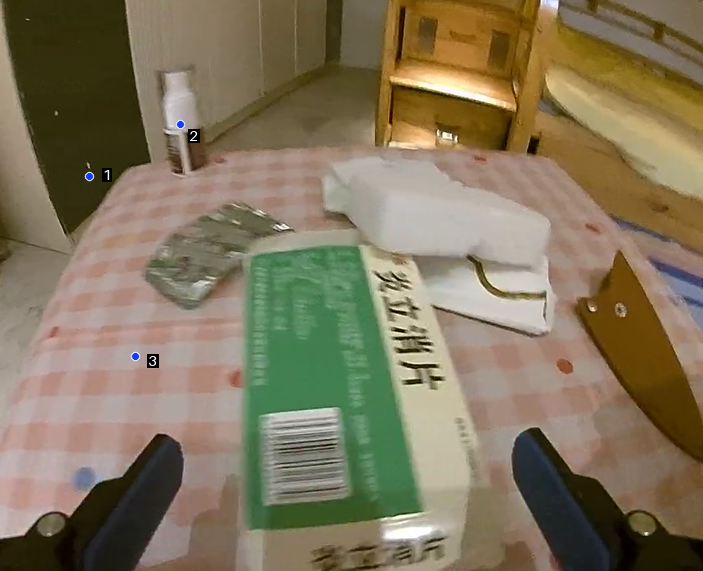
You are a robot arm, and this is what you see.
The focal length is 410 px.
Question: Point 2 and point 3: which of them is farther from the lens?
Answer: point 2

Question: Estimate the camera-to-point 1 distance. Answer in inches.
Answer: 35.1

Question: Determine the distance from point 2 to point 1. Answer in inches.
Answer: 32.6

